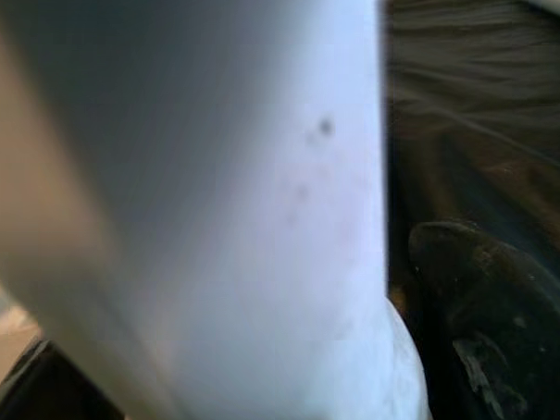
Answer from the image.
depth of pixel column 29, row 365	6.0 cm
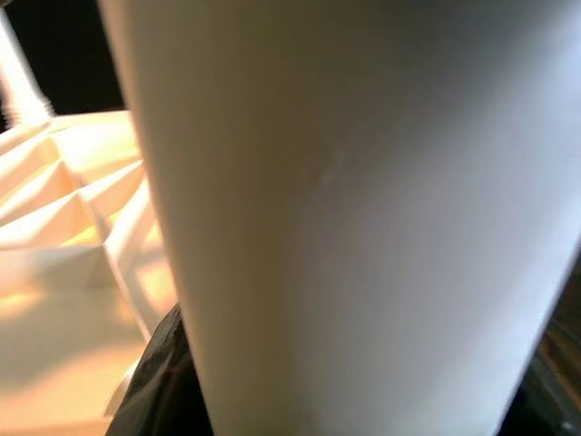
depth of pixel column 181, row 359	6.3 cm
